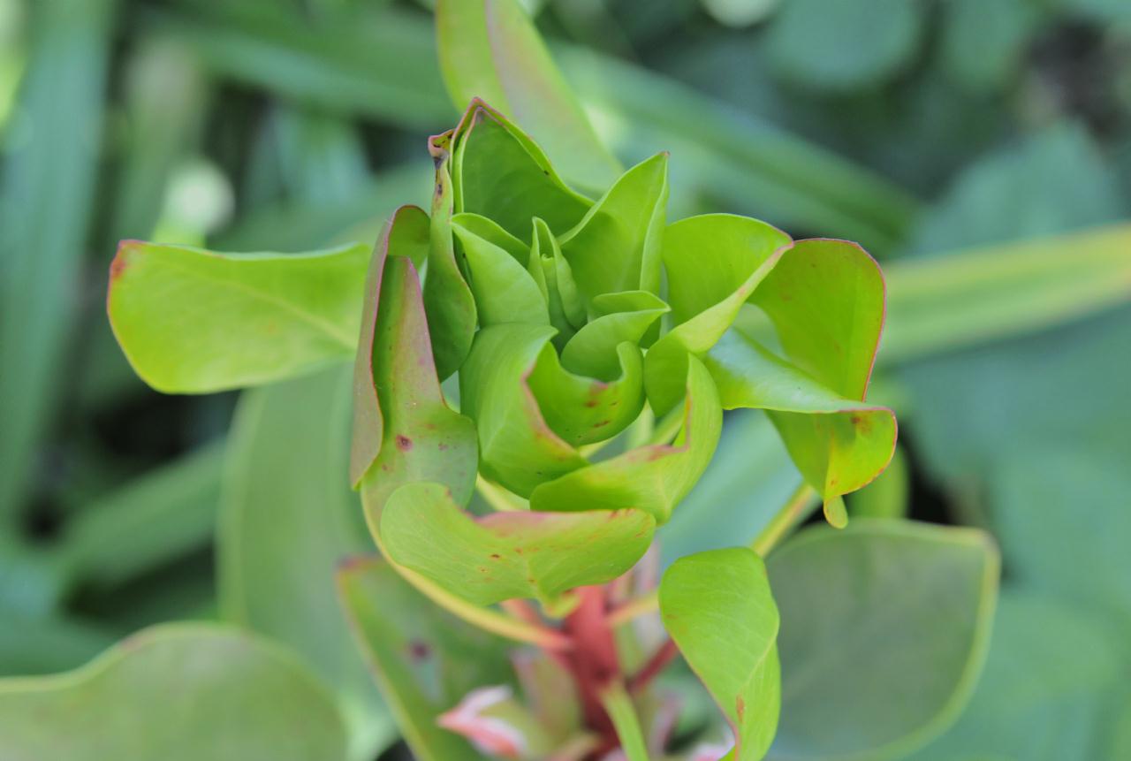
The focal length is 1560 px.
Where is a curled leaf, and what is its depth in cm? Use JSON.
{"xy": [403, 381], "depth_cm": 22.9}
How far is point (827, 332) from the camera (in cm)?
25.0
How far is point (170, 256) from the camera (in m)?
0.259
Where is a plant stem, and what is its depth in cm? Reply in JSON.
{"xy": [474, 611], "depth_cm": 29.3}
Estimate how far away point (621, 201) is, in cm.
24.4
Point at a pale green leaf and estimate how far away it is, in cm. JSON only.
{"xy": [510, 545], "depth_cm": 22.7}
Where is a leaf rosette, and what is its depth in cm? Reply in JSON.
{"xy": [587, 368], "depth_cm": 24.0}
